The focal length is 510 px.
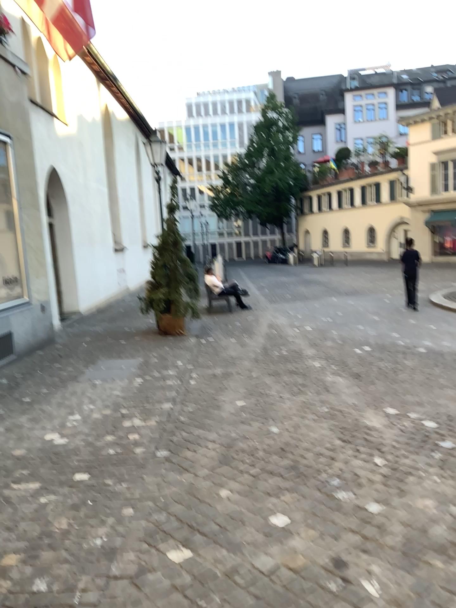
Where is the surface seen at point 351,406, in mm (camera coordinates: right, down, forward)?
(1180, 1032, 4793)

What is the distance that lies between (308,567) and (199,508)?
34.2 inches

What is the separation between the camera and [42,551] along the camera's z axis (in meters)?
2.65

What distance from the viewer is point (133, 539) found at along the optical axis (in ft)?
8.91

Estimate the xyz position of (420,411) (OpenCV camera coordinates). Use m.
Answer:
(1.72, 1.01, 4.50)

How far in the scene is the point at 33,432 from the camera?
4707mm

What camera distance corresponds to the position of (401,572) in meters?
2.27

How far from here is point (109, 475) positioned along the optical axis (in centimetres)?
362

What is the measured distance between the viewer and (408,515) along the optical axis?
2.76 m

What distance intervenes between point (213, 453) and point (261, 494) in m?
0.81

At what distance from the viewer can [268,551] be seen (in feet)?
8.29

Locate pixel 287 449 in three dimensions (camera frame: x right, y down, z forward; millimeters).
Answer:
(466, 1170, 3904)

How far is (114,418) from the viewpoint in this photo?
4980 mm

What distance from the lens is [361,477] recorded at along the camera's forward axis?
10.8 feet

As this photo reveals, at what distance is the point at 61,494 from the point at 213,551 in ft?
4.25
